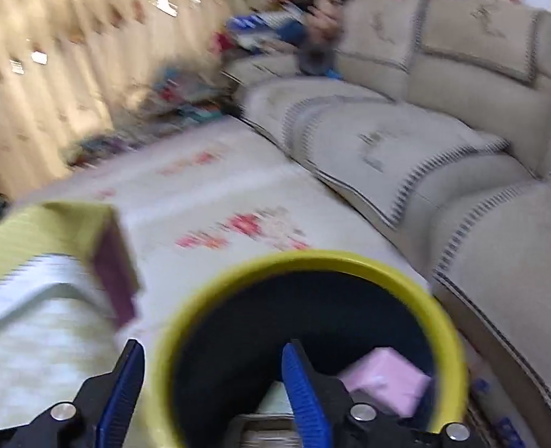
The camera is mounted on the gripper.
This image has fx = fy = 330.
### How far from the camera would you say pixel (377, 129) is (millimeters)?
1020

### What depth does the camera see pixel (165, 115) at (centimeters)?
229.9

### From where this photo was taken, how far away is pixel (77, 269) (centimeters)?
27.9

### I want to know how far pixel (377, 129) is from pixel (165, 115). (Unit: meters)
1.778

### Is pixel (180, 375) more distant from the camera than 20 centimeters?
yes

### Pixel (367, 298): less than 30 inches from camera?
yes

